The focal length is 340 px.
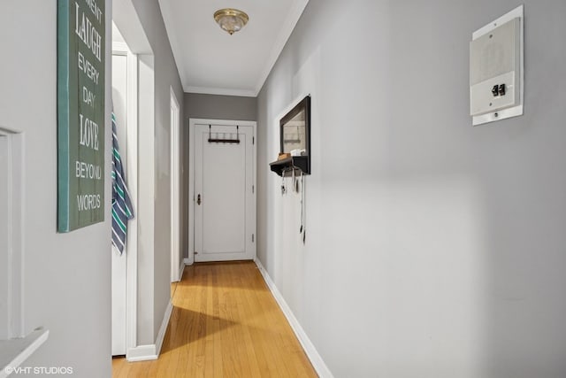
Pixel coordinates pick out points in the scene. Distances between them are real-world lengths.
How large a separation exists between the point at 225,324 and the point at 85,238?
6.71 ft

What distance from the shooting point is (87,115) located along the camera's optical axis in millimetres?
1033

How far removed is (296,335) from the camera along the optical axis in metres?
2.63

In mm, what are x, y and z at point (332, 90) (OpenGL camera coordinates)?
(287, 573, -1961)

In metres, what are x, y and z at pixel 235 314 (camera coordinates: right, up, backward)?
(-0.43, -1.15, -3.07)

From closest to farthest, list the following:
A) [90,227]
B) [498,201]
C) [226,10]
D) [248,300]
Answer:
1. [498,201]
2. [90,227]
3. [226,10]
4. [248,300]

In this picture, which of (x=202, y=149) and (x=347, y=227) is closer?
(x=347, y=227)

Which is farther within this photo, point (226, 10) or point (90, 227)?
point (226, 10)

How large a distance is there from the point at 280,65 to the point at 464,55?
257cm

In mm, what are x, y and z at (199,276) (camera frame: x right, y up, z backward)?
(-1054, -1105, -4238)

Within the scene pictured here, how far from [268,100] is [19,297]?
11.6 feet

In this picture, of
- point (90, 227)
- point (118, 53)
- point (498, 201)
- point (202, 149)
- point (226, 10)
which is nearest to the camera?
point (498, 201)

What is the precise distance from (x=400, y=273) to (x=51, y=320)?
1.14m

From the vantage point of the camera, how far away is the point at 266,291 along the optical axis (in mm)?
3711

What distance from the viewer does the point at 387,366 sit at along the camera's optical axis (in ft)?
4.55

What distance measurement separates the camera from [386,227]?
138 centimetres

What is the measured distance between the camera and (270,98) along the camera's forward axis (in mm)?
3885

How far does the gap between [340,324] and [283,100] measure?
2.11 m

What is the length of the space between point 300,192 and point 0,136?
2.06 metres

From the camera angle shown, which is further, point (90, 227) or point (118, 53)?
point (118, 53)

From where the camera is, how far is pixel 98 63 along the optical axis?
1.13 metres

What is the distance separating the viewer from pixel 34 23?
762mm

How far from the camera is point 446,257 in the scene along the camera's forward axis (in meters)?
1.05
